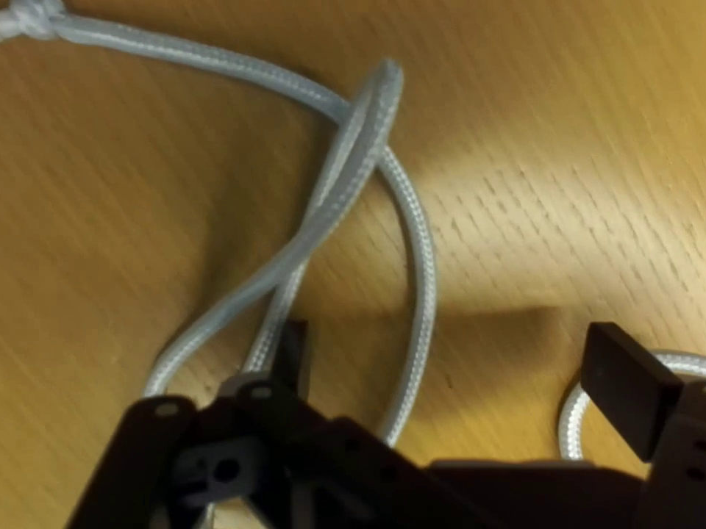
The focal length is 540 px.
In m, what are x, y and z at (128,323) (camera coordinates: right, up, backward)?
(-0.066, -0.017, -0.159)

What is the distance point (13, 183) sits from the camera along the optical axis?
14.8 cm

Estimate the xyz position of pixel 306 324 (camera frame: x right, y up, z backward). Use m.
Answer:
(-0.013, -0.017, -0.154)

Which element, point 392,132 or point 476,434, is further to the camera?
point 476,434

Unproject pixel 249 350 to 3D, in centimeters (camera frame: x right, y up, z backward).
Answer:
(-3.1, -2.6, -16.4)

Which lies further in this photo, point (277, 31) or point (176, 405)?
point (277, 31)

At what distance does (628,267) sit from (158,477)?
0.15 meters

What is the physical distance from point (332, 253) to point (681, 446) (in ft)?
0.33

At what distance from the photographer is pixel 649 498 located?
77 mm

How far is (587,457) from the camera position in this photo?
0.19 metres

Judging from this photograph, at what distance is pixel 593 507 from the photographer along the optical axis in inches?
3.39

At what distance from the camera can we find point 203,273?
159 mm

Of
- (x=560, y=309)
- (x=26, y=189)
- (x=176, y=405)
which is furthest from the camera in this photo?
(x=560, y=309)

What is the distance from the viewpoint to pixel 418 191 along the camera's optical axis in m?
0.16

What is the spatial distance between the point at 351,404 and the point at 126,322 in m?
0.07

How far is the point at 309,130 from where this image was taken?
15.4 centimetres

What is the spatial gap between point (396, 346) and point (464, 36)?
9.4 cm

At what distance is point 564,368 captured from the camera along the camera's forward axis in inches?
7.03

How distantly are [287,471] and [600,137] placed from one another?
135 mm

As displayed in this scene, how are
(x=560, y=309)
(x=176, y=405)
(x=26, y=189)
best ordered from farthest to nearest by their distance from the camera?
(x=560, y=309), (x=26, y=189), (x=176, y=405)

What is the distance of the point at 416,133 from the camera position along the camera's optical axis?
0.520 feet

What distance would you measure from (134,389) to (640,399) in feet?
0.46
